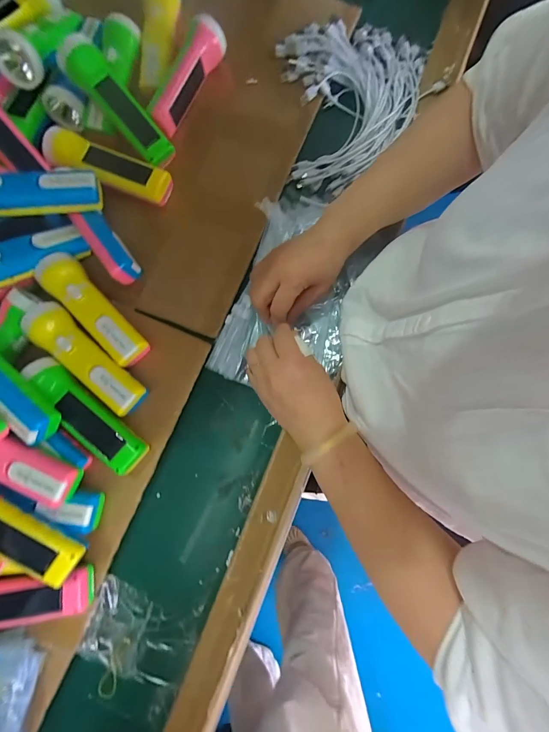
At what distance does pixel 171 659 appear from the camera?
373 millimetres

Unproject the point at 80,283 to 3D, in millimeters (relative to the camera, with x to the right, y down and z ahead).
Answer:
(-240, -102, 395)

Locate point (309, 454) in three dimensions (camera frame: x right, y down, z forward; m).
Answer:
(0.034, 0.087, 0.311)

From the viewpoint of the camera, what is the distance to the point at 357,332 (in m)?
0.337

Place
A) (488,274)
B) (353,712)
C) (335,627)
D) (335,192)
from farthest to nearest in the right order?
(335,627) → (353,712) → (335,192) → (488,274)

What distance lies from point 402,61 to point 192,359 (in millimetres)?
537

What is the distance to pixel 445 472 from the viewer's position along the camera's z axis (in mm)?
214

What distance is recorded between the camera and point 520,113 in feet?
0.872

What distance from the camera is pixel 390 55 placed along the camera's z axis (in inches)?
18.79

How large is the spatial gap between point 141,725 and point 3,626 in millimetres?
193

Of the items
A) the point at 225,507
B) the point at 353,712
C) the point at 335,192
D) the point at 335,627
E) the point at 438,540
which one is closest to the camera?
the point at 438,540

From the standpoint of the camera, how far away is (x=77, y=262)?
0.424 meters

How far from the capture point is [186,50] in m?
0.431

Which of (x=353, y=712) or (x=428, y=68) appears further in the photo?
(x=353, y=712)

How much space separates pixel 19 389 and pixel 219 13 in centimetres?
66.8

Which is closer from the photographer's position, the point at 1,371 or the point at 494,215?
the point at 494,215

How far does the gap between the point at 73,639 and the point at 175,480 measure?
197mm

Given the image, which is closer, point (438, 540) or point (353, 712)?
point (438, 540)

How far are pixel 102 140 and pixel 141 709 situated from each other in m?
0.701

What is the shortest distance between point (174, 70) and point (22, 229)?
0.296m

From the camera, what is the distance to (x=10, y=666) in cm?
33.1

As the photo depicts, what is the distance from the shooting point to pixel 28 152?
0.407 metres

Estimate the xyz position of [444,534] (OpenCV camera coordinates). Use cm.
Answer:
(14.5, 14.4, 27.3)
